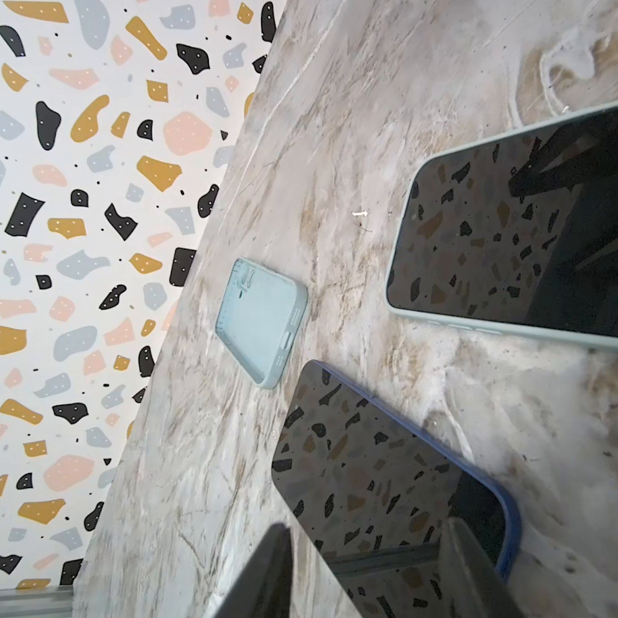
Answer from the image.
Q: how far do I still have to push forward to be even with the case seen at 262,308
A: 0.231 m
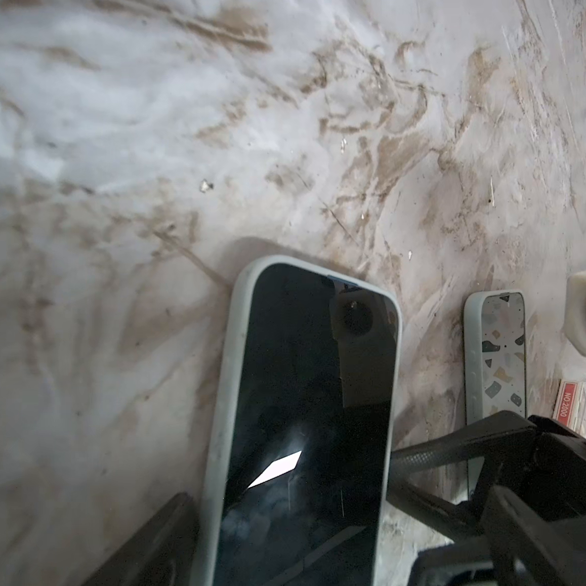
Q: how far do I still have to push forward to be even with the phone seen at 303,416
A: 0.023 m
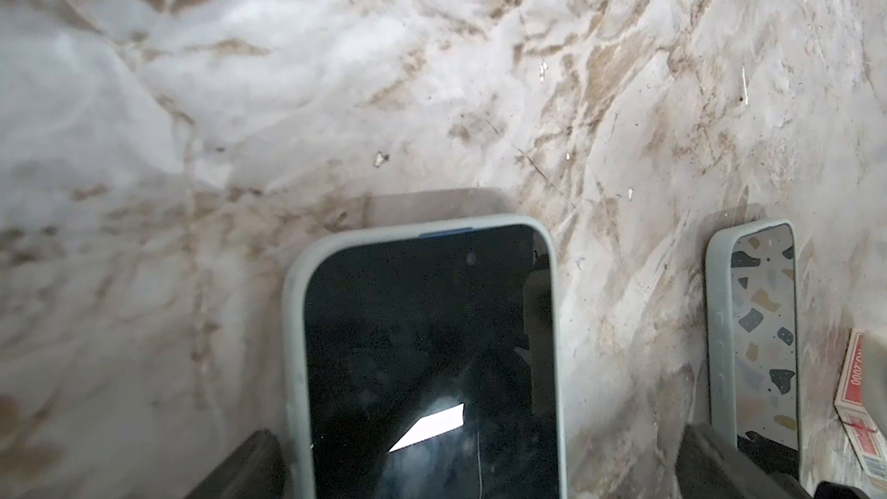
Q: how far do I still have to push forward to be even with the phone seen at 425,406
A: 0.015 m
